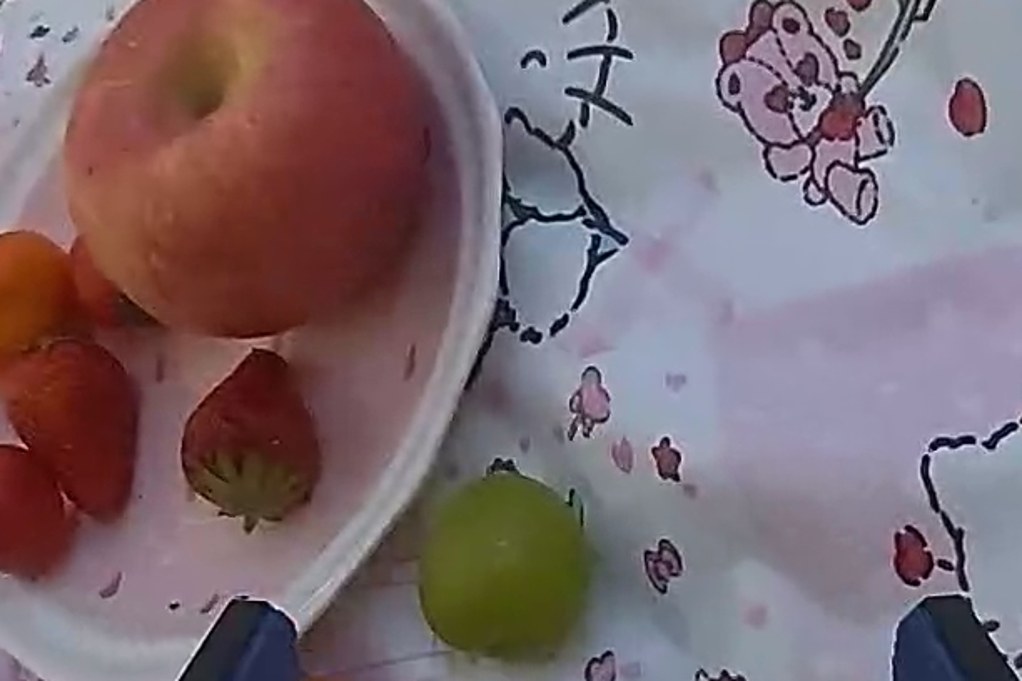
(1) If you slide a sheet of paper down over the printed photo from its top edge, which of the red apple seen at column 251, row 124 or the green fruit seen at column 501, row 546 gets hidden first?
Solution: the red apple
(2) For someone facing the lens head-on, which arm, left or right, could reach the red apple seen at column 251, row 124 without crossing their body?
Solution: right
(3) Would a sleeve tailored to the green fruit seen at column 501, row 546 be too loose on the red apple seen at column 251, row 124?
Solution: no
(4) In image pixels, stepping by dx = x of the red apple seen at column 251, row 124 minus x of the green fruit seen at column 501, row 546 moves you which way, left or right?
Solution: left
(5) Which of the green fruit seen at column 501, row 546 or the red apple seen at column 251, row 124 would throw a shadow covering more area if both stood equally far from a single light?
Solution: the red apple
